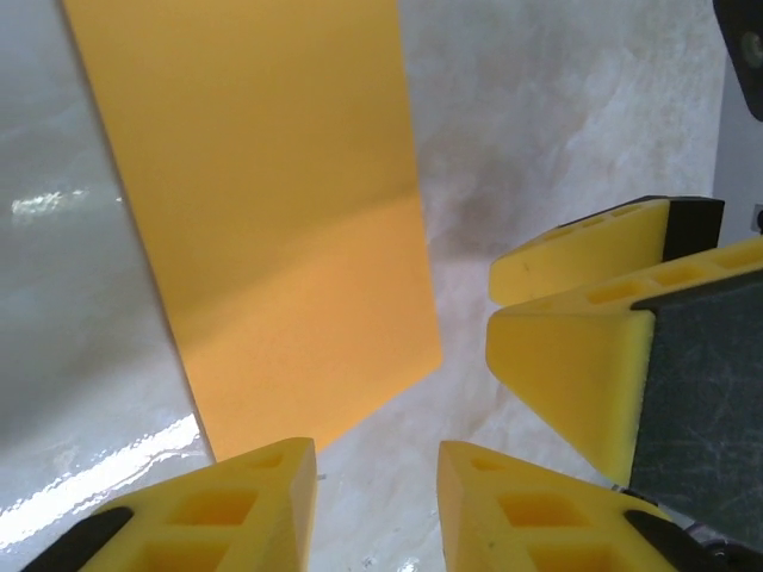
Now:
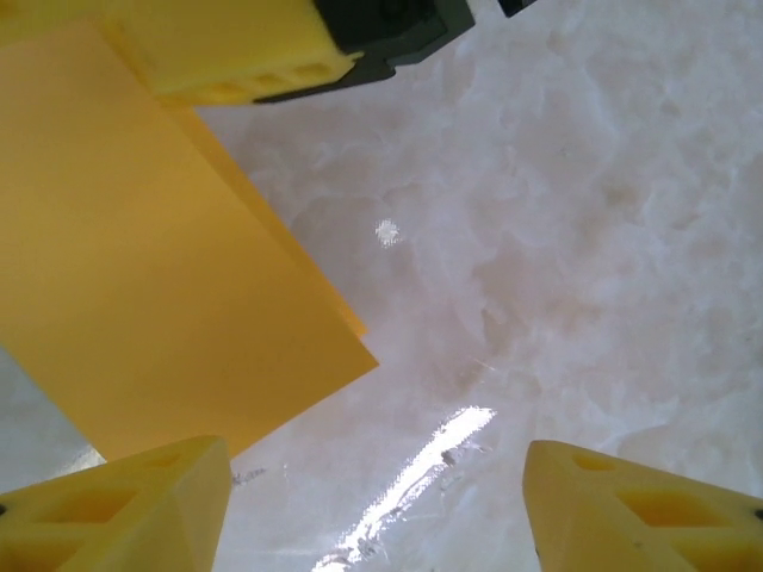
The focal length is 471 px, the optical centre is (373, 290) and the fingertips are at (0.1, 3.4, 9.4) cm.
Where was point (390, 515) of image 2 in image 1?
[392, 534]
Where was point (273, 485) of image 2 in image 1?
[328, 492]
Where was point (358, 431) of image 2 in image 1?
[400, 455]
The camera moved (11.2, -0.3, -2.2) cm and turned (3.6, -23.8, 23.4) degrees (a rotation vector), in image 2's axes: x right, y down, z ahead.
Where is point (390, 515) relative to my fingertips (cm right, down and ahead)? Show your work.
Match in image 1: (392, 534)
Lens distortion: small
Without the rotation = (392, 534) rotated by (-3.6, 23.8, -23.4) degrees = (733, 539)
Shift in x = 733 − 390 = 343 px
Pixels from centre = 733 − 373 = 360 px
Depth = (focal length × move right − pixels from centre × move ahead) / shift = (471 × 11.2 − 360 × (-2.2)) / 343 = (5275.2 − (-792)) / 343 = 6067.2 / 343 = 17.7 cm
Right of the camera = (x − centre x) × depth / focal length = (390 − 373) × 17.7 / 471 = 0.6 cm
Down from the camera = (y − centre y) × depth / focal length = (515 − 290) × 17.7 / 471 = 8.5 cm
From the fingertips = (right, down, depth) − fingertips = (0.6, 8.5, 17.7) − (0.1, 3.4, 9.4) = (0.5, 5.1, 8.3) cm
Would closing now pinch that exact spot? no
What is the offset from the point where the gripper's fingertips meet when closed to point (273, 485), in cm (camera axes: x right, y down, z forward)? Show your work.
Match in image 1: (328, 492)
Lens distortion: small
Without the rotation = (328, 492) rotated by (-3.6, 23.8, -23.4) degrees = (630, 506)
Shift in x = 630 − 273 = 357 px
Pixels from centre = 630 − 373 = 257 px
Depth = (focal length × move right − pixels from centre × move ahead) / shift = (471 × 11.2 − 257 × (-2.2)) / 357 = (5275.2 − (-565.4)) / 357 = 5840.6 / 357 = 16.4 cm
Right of the camera = (x − centre x) × depth / focal length = (273 − 373) × 16.4 / 471 = -3.5 cm
Down from the camera = (y − centre y) × depth / focal length = (485 − 290) × 16.4 / 471 = 6.8 cm
From the fingertips = (right, down, depth) − fingertips = (-3.5, 6.8, 16.4) − (0.1, 3.4, 9.4) = (-3.6, 3.4, 7.0) cm
Would closing now pinch that exact spot? no
